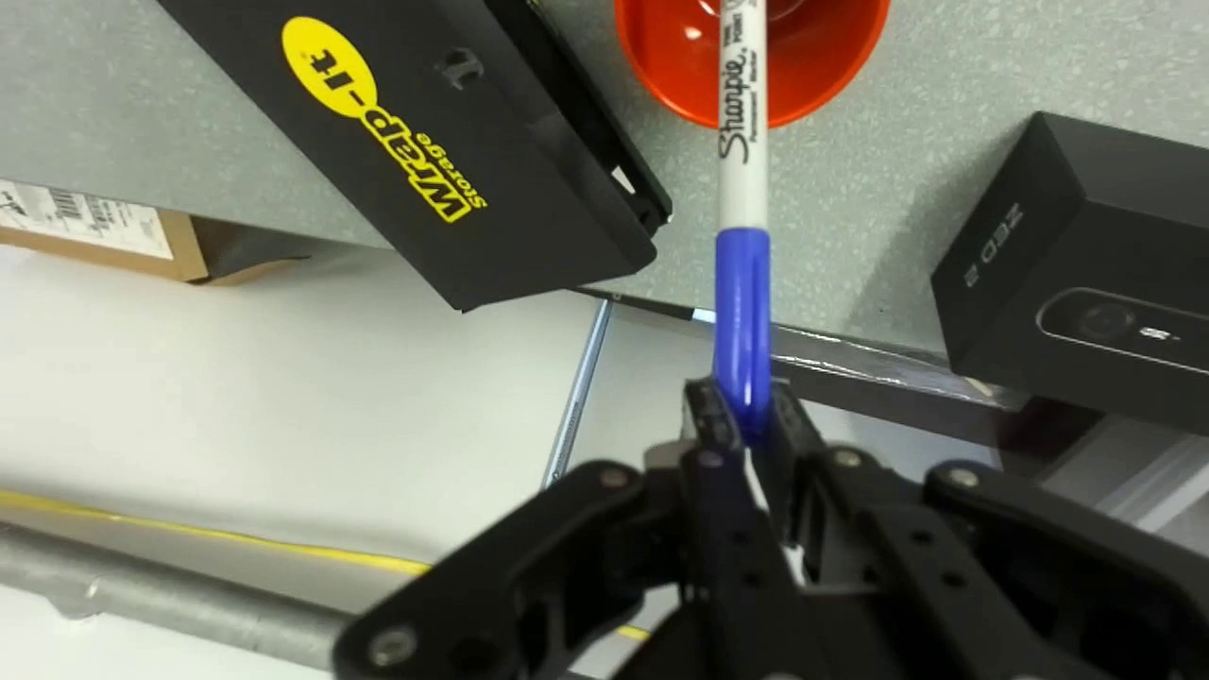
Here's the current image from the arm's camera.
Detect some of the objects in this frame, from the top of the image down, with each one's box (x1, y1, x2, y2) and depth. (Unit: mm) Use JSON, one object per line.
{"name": "red bowl", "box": [615, 0, 890, 128], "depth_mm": 264}
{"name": "black ZED 2 box", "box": [160, 0, 671, 310], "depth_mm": 320}
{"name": "black ZED 2 box", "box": [932, 113, 1209, 434], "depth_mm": 279}
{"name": "brown cardboard box", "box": [0, 180, 315, 285], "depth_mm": 739}
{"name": "yellow cable", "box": [0, 490, 649, 640], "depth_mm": 605}
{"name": "grey metal pipe", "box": [0, 522, 352, 670], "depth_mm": 522}

